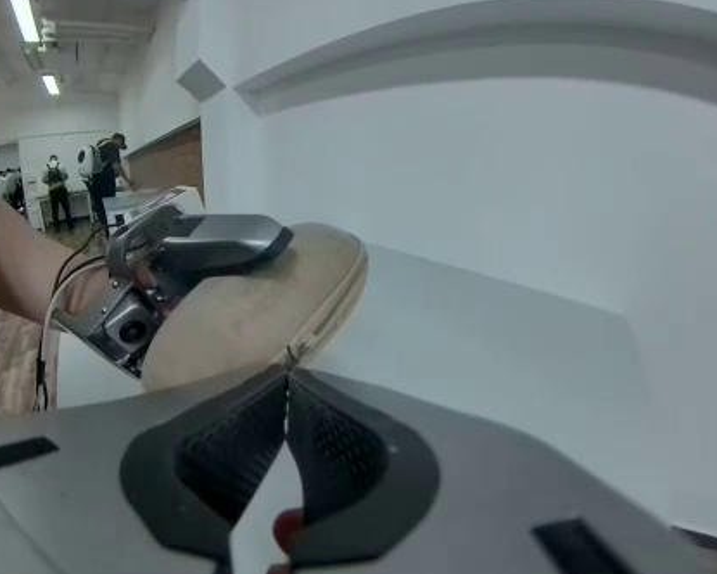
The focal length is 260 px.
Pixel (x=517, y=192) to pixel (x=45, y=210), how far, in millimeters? My estimate is 6168 millimeters.
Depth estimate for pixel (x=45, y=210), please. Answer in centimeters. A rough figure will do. That's 238 centimeters.
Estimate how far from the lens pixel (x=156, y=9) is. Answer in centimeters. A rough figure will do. Estimated at 130 centimeters.
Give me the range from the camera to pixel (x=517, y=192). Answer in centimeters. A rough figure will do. Estimated at 68 centimeters.
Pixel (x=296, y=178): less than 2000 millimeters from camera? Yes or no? yes
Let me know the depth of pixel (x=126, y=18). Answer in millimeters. 1177 millimeters, roughly.
